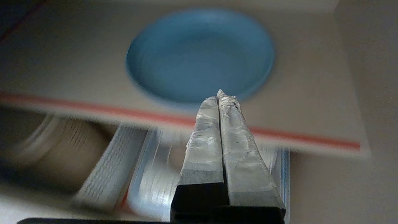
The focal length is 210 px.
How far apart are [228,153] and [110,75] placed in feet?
0.906

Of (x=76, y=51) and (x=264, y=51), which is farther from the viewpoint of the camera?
(x=76, y=51)

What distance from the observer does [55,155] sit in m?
0.389

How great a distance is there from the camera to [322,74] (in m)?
0.281

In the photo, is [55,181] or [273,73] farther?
[55,181]

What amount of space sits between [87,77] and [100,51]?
0.196 ft

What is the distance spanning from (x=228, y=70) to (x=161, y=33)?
0.423 ft

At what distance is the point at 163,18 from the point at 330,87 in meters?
0.269

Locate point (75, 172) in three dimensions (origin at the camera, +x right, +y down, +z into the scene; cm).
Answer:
(-25.7, 12.5, 42.7)

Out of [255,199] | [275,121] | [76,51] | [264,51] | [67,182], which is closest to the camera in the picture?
[255,199]

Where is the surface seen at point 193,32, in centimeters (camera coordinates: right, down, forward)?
(-1.0, -13.5, 35.0)

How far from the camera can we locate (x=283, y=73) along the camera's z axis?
0.941ft

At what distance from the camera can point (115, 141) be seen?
0.498m

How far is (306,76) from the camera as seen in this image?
0.281 m

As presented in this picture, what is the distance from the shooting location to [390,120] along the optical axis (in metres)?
0.188

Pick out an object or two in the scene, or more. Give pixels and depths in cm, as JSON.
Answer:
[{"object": "red-edged shelf", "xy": [284, 137], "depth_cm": 23.2}]

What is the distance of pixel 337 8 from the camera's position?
34.2 centimetres

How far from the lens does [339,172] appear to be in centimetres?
26.5
